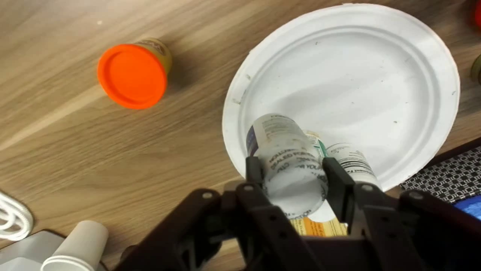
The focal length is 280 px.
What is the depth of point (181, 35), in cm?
24.6
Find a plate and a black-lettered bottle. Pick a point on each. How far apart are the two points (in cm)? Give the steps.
Plate: at (350, 87), depth ≈ 26.5 cm
Black-lettered bottle: at (353, 164), depth ≈ 26.8 cm
Gap in the image plane ≈ 7.5 cm
Depth gap = 26.8 - 26.5 = 0.3 cm
Straight-line distance = sqrt(gap in the image plane^2 + depth gap^2) = sqrt(7.5^2 + 0.3^2) = 7.5 cm
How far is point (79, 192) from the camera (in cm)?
35.0
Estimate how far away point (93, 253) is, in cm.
34.6
